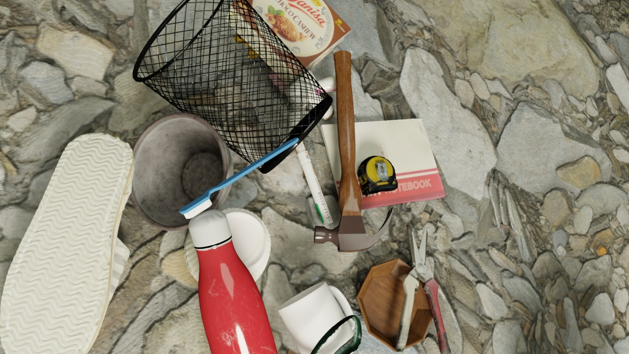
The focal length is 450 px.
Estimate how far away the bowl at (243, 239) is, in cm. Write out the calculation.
Edge pixels: (184, 244), (271, 244)
Physical span across the line of sight ≈ 11.4 cm
Span in pixels = 271 − 184 = 87 px
Distance from the camera = focal length × physical span ÷ span in pixels = 450 × 11.4 ÷ 87 = 59.0 cm
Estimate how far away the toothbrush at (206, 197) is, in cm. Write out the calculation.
Edge pixels: (184, 216), (297, 137)
Physical span across the line of sight ≈ 16.1 cm
Span in pixels = √((297 − 184)² + (216 − 137)²) = 138 px
Distance from the camera = focal length × physical span ÷ span in pixels = 450 × 16.1 ÷ 138 = 52.5 cm
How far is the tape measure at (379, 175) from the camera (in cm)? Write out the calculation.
Edge pixels: (357, 178), (395, 171)
Physical span across the line of sight ≈ 6.1 cm
Span in pixels = √((395 − 357)² + (178 − 171)²) = 39 px
Distance from the camera = focal length × physical span ÷ span in pixels = 450 × 6.1 ÷ 39 = 70.4 cm
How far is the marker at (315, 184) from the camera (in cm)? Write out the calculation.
Edge pixels: (299, 144), (328, 225)
Physical span across the line of sight ≈ 13.2 cm
Span in pixels = √((328 − 299)² + (225 − 144)²) = 86 px
Distance from the camera = focal length × physical span ÷ span in pixels = 450 × 13.2 ÷ 86 = 69.1 cm
